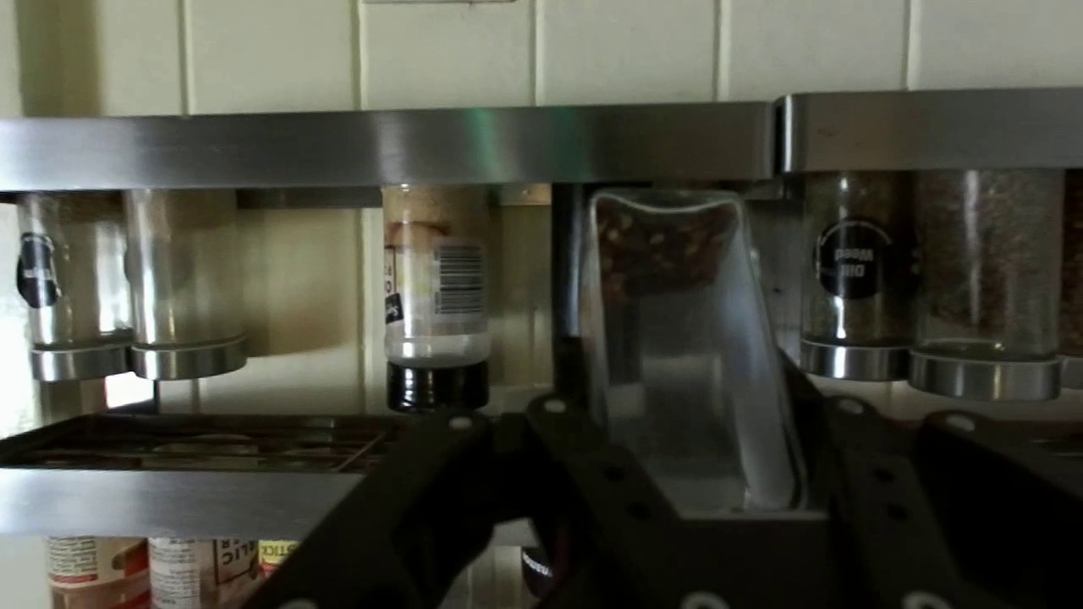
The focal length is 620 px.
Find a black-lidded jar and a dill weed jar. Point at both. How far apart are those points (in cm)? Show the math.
Black-lidded jar: at (436, 314), depth ≈ 23.8 cm
Dill weed jar: at (859, 255), depth ≈ 24.1 cm
Gap in the image plane ≈ 16.5 cm
Depth gap = 24.1 - 23.8 = 0.3 cm
Total distance = √(gap in the image plane² + depth gap²) = √(16.5² + 0.3²) = 16.5 cm
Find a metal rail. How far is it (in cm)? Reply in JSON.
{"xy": [541, 144], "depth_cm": 20.5}
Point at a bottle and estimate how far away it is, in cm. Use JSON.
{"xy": [689, 355], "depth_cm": 15.2}
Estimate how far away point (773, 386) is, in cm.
14.2
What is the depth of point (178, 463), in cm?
25.5
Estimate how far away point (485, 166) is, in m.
0.207
